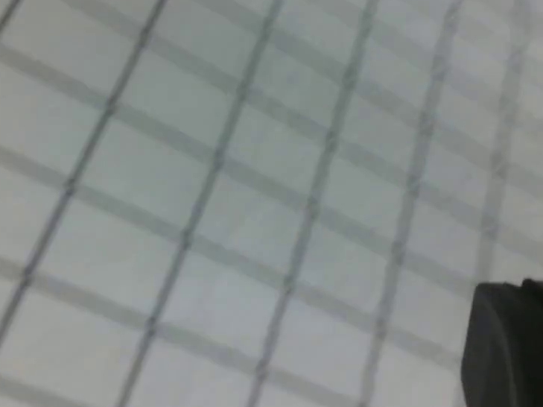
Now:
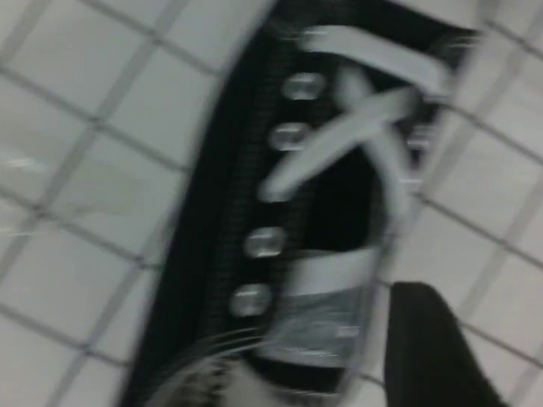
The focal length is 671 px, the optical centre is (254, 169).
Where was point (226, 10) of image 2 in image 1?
out of view
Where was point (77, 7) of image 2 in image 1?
out of view
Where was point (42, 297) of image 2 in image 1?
out of view
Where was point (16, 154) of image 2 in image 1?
out of view
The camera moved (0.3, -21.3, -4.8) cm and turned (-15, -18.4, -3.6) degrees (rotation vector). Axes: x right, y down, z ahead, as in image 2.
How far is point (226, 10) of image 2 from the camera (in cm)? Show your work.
Match in image 1: out of view, so can't triangulate
Depth ≈ 27.6 cm
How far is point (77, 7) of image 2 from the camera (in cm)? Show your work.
Match in image 1: out of view, so can't triangulate
Depth ≈ 27.0 cm
